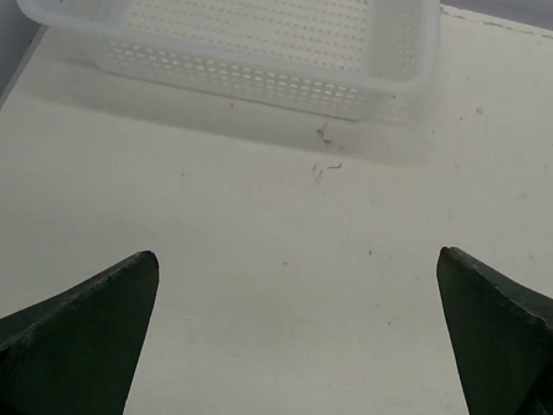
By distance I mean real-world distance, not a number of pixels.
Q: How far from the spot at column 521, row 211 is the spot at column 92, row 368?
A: 44.8 cm
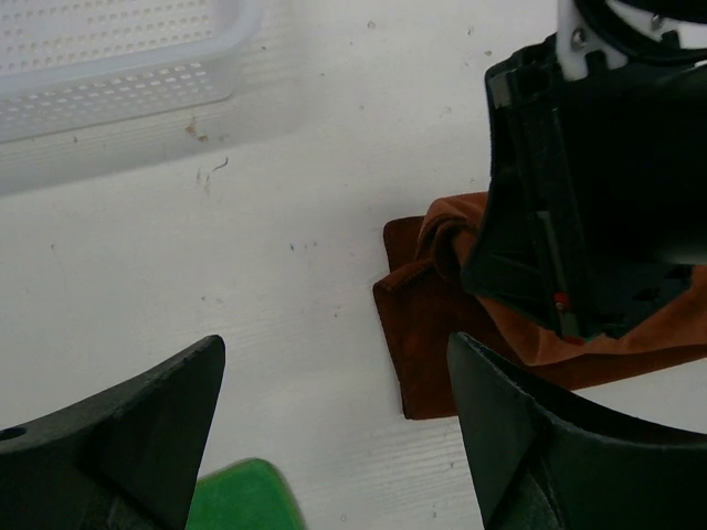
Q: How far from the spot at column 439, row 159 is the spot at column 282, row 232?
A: 14.4 cm
